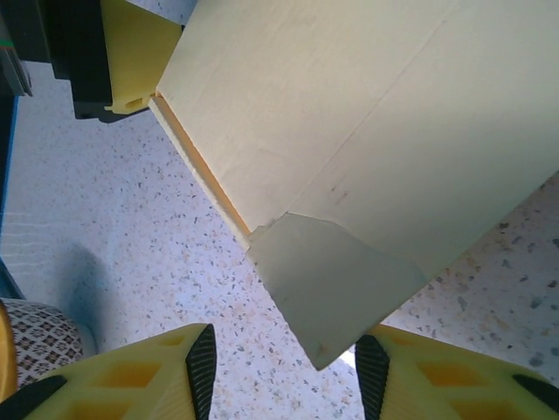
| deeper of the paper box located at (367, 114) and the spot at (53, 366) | the spot at (53, 366) |
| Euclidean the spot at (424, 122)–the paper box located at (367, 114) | 1.5 centimeters |
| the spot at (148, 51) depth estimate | 16.7 centimeters |
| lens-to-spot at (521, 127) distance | 6.5 centimeters |
